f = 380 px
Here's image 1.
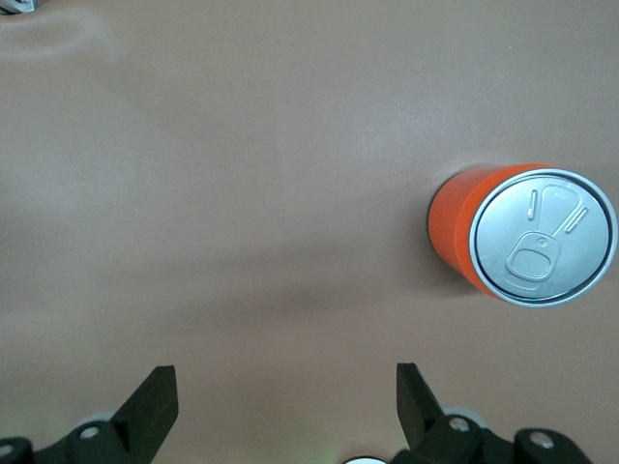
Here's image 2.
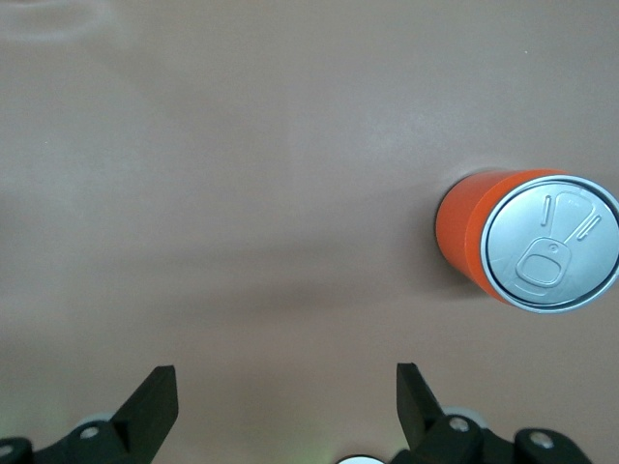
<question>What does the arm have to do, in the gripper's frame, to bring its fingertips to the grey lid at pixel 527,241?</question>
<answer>right: 0.269 m, up: 0.017 m, forward: 0.278 m</answer>
